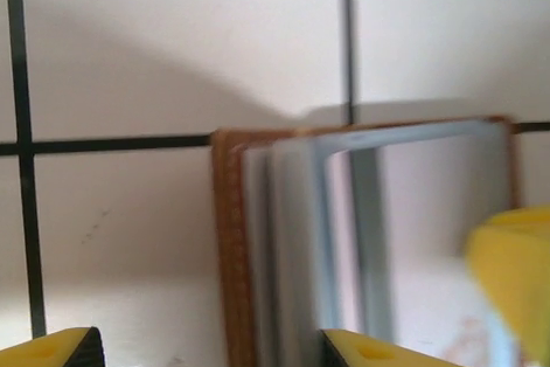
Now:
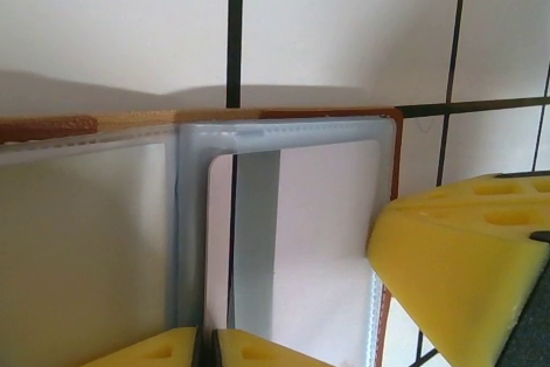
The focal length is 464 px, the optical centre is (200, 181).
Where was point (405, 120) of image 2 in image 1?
[524, 134]
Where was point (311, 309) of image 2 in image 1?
[423, 273]
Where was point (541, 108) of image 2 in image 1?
out of view
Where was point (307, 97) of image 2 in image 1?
[414, 115]
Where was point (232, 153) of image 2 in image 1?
[346, 148]
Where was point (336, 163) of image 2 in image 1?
[440, 161]
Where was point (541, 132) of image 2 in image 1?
out of view
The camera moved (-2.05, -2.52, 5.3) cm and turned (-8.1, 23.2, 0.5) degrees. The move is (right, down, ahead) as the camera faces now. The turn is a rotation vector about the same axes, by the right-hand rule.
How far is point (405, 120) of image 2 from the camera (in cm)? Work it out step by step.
Match in image 1: (524, 134)
Lens distortion: small
With the camera's turn undone = (524, 134) rotated by (8.1, -23.2, -0.5) degrees = (299, 77)
Shift in x = 299 - 405 = -106 px
Pixels from centre = 299 - 200 = 99 px
Depth = (focal length · move right - pixels from centre · move ahead) / shift = (464 · (-2.05) - 99 · 5.3) / (-106) = (-951.2 - 524.7) / (-106) = -1475.9 / (-106) = 13.9 cm
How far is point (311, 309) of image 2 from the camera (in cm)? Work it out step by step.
Match in image 1: (423, 273)
Lens distortion: small
With the camera's turn undone = (423, 273) rotated by (8.1, -23.2, -0.5) degrees = (218, 199)
Shift in y = 199 - 309 = -110 px
Pixels from centre = 199 - 181 = 18 px
Depth = (focal length · move down - pixels from centre · move ahead) / shift = (464 · (-2.52) - 18 · 5.3) / (-110) = (-1169.28 - 95.4) / (-110) = -1264.68 / (-110) = 11.5 cm
